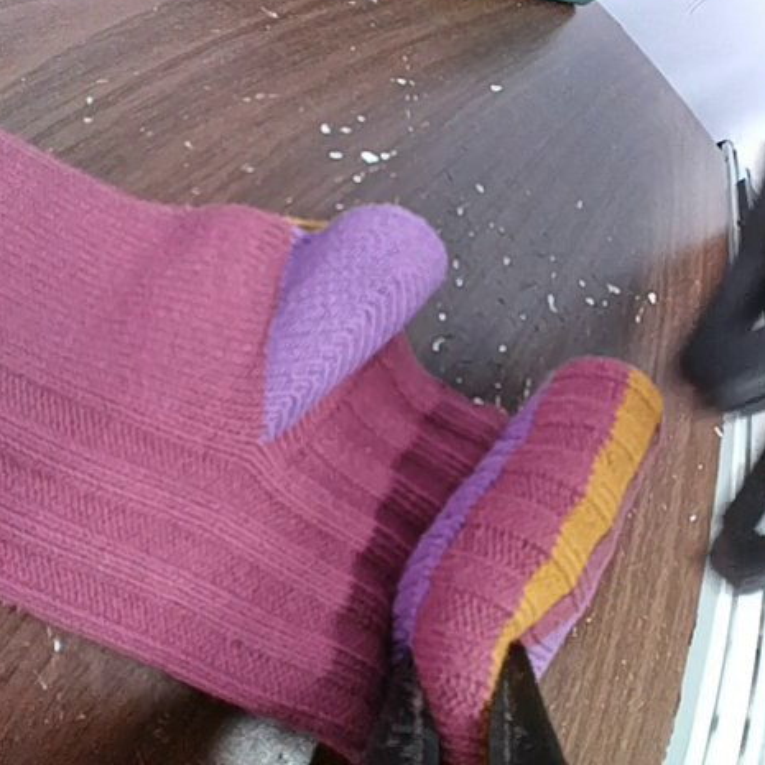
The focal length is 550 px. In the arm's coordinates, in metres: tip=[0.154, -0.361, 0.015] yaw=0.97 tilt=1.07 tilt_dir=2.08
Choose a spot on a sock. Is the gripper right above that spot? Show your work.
Sock: at (505, 568)
Going straight down, the gripper lands at: (418, 665)
Error right in the picture ≈ -0.008 m (measured in the arm's xy plane; from this camera angle, the point appears right of the landing spot)
Error up in the picture ≈ 0.017 m
Picture right, in the arm's axes = (cos(yaw), sin(yaw)) = (cos(0.97), sin(0.97)) = (0.565, 0.825)
Picture up, in the arm's axes = (-sin(yaw), cos(yaw)) = (-0.825, 0.565)
Move = error right × picture right + error up × picture up = -0.008 × (0.565, 0.825) + 0.017 × (-0.825, 0.565) = (-0.019, 0.003) m
Goal = tip + move = (0.154, -0.361) + (-0.019, 0.003) = (0.135, -0.358) m
Distance to move = √((-0.019)² + 0.003²) = 0.019 m
Lined up (within 0.02 m)? 0.019 < 0.02, so yes
